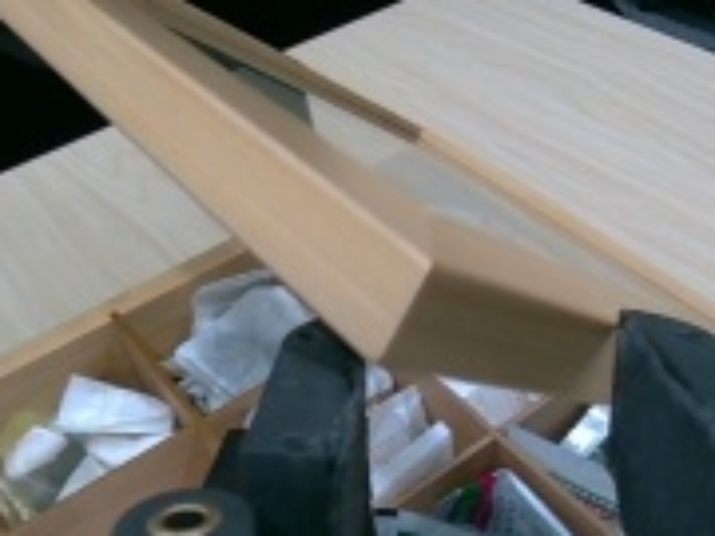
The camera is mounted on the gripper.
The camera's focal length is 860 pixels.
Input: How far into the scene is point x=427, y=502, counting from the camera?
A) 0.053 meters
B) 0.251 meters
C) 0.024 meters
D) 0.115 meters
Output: B) 0.251 meters
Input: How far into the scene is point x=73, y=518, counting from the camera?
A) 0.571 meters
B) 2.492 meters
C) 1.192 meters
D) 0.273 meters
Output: D) 0.273 meters
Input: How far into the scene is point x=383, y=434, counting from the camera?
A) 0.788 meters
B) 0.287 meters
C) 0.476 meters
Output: B) 0.287 meters
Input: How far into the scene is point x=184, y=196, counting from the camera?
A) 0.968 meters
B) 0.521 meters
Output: B) 0.521 meters
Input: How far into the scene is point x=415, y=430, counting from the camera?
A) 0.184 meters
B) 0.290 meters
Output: B) 0.290 meters
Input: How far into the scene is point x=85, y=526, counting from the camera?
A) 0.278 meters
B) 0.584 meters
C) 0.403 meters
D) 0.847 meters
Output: A) 0.278 meters
